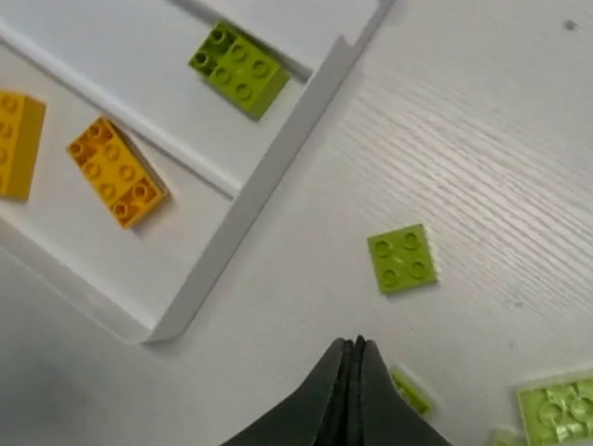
gripper tip distance to the small lime brick at column 402, row 256: 7.0 inches
the tray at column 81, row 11 horizontal side vs hand: left
the tray approach depth from the gripper tips: 11.5 inches
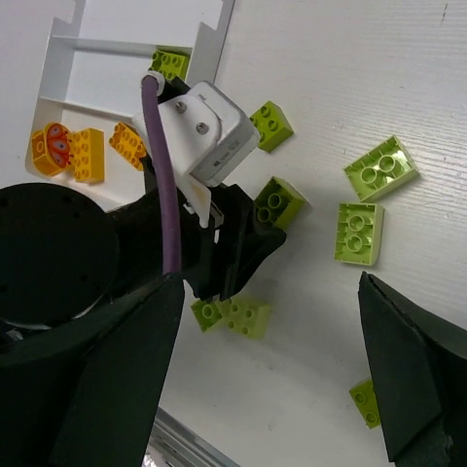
gripper tip distance to the small lime brick at column 387, row 165: 7.3 inches
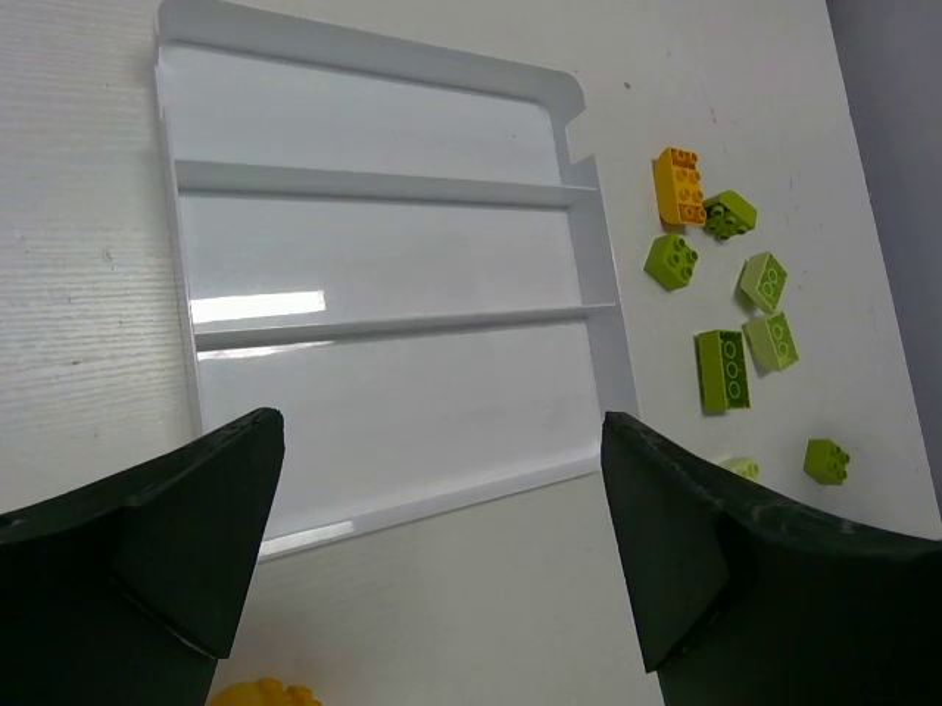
gripper tip distance to the white tray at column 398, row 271: 8.1 inches
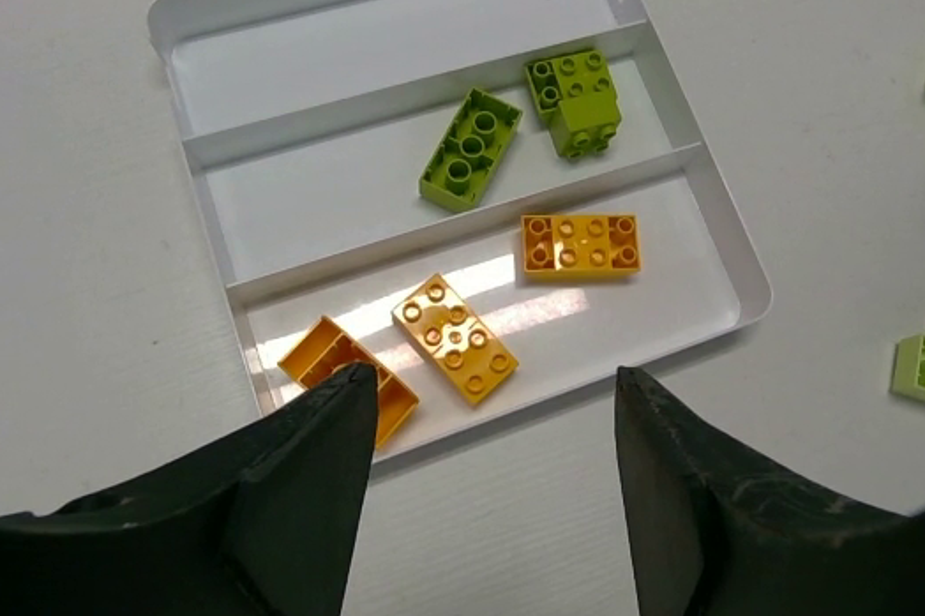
gripper tip distance to the tray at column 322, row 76: 12.0 inches
